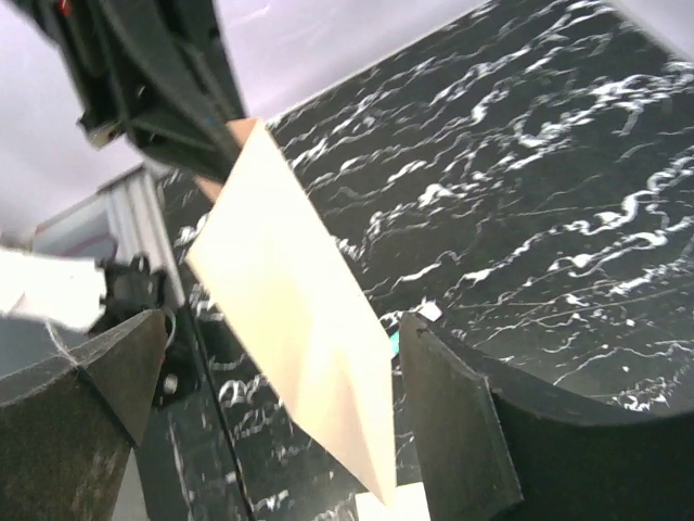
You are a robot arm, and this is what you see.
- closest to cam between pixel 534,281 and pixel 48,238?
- Pixel 534,281
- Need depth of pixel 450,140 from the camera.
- 652 mm
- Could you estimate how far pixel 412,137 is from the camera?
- 669 mm
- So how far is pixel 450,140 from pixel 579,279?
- 245 mm
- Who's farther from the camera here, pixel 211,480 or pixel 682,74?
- Pixel 682,74
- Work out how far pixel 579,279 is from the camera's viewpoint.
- 535 mm
